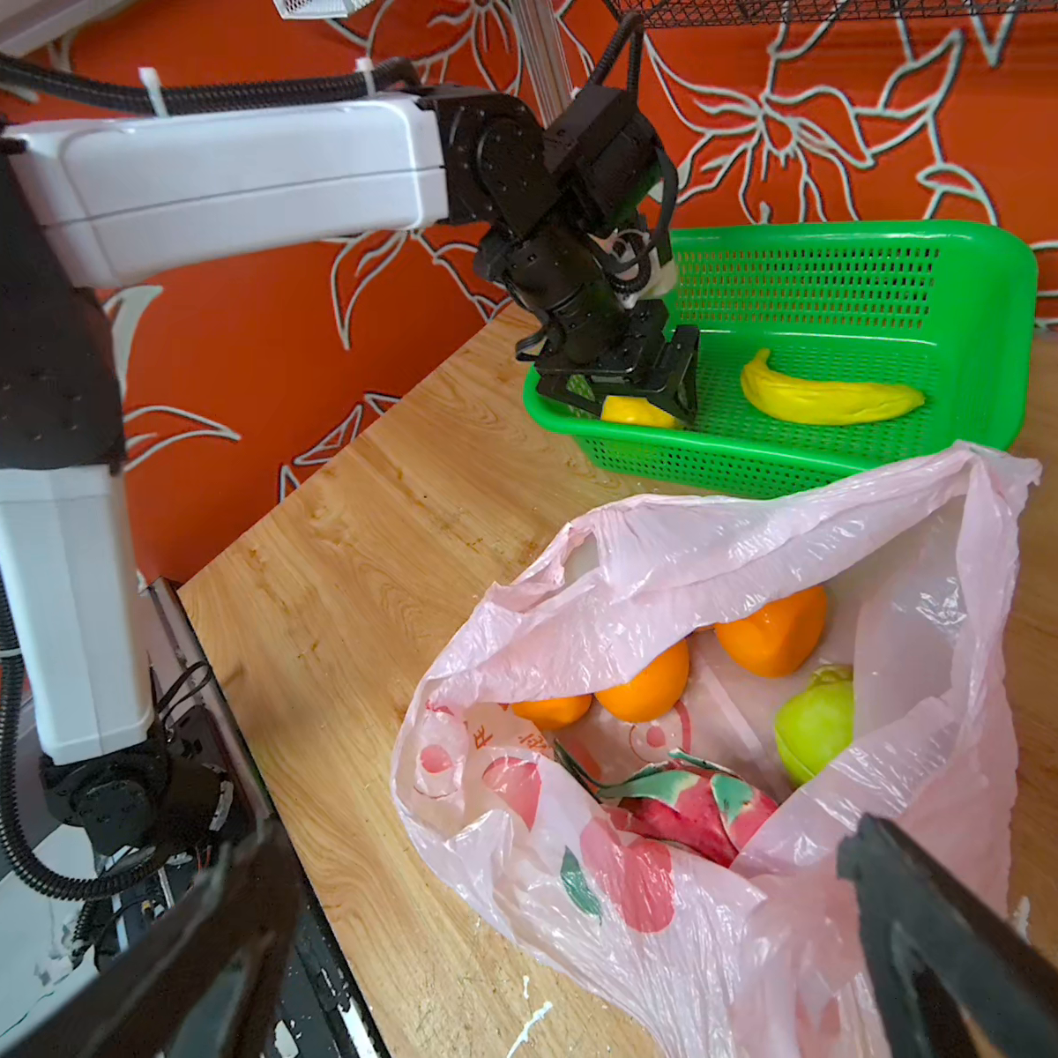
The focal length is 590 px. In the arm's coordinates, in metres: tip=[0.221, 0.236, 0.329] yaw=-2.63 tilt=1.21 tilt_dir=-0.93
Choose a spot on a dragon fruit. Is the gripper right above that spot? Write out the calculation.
Dragon fruit: at (684, 805)
Spot straight below the gripper: (723, 980)
Gap right in the picture ≈ -0.012 m
Gap up in the picture ≈ 0.072 m
Picture right, in the arm's axes = (cos(yaw), sin(yaw)) = (cos(-2.63), sin(-2.63)) = (-0.872, -0.490)
Picture up, in the arm's axes = (-sin(yaw), cos(yaw)) = (0.490, -0.872)
Move = gap right × picture right + gap up × picture up = -0.012 × (-0.872, -0.490) + 0.072 × (0.490, -0.872) = (0.046, -0.057) m
Target = tip + move = (0.221, 0.236) + (0.046, -0.057) = (0.267, 0.179) m
Length of the move = √(0.046² + (-0.057)²) = 0.073 m
Lined up (within 0.02 m)? 0.073 ≥ 0.02, so no
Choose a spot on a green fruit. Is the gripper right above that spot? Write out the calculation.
Green fruit: at (816, 724)
Spot straight below the gripper: (723, 980)
Gap right in the picture ≈ 0.065 m
Gap up in the picture ≈ 0.110 m
Picture right, in the arm's axes = (cos(yaw), sin(yaw)) = (cos(-2.63), sin(-2.63)) = (-0.872, -0.490)
Picture up, in the arm's axes = (-sin(yaw), cos(yaw)) = (0.490, -0.872)
Move = gap right × picture right + gap up × picture up = 0.065 × (-0.872, -0.490) + 0.110 × (0.490, -0.872) = (-0.003, -0.128) m
Target = tip + move = (0.221, 0.236) + (-0.003, -0.128) = (0.218, 0.108) m
Length of the move = √((-0.003)² + (-0.128)²) = 0.128 m
Lined up (within 0.02 m)? 0.128 ≥ 0.02, so no
